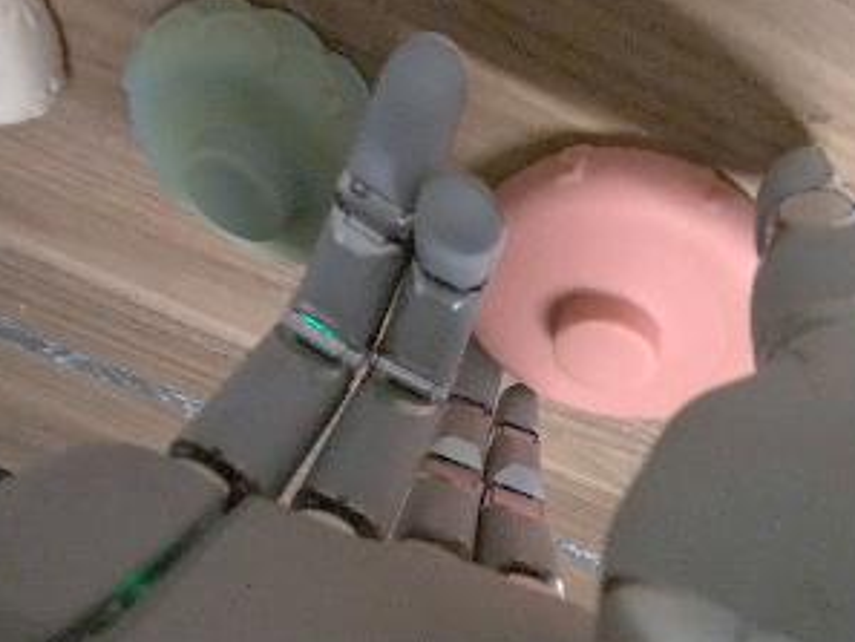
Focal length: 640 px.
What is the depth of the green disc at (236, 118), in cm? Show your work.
True span ≈ 4.6 cm
Edges: (193, 209), (287, 12)
Apparent span = √((287 - 193)² + (209 - 12)²) = 218 px
Distance from the camera = focal length · true span / apparent span = 640 · 4.6 / 218 = 13.5 cm
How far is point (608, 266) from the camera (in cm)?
14.3
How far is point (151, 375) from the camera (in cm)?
29.2
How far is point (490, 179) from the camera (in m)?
0.16
